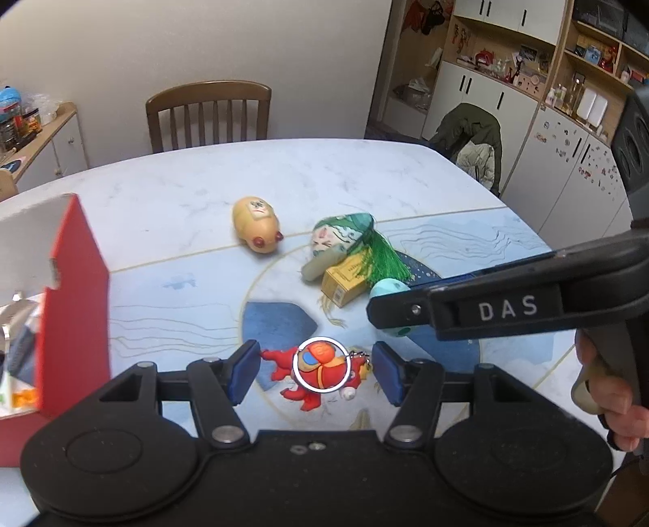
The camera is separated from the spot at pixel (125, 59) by 684 millimetres.
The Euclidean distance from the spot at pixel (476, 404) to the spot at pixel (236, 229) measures 304 millimetres.
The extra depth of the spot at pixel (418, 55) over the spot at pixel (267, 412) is 2000 millimetres.
